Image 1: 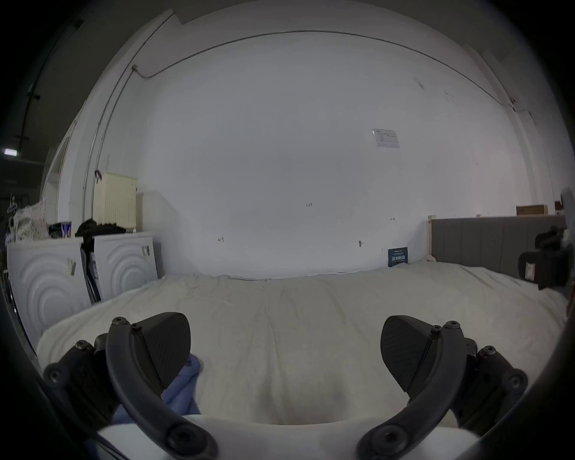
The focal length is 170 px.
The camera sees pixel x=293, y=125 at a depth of 112.9cm.
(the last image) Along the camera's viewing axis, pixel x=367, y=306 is 55.2cm out.
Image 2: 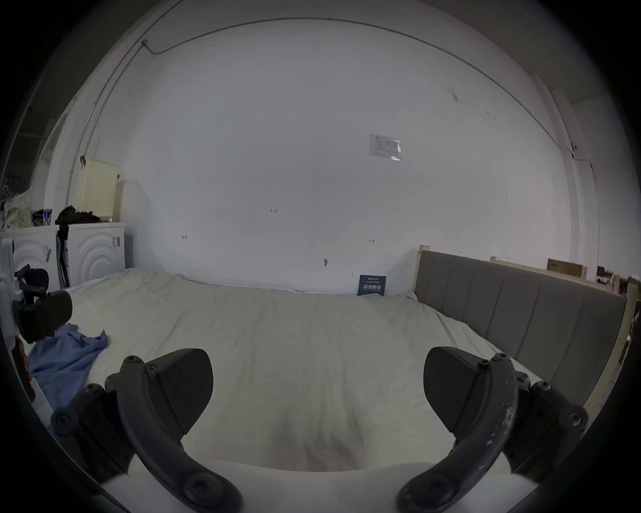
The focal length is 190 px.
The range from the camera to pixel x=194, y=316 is 58.6cm.
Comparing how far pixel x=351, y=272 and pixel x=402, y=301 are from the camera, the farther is pixel x=351, y=272.
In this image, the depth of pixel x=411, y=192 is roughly 113.4cm.
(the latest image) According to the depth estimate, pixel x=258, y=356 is 44.6cm from the camera.
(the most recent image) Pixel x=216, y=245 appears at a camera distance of 111.8cm.
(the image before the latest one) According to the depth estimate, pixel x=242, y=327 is 48.1cm from the camera.
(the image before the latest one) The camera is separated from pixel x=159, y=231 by 124.0cm.
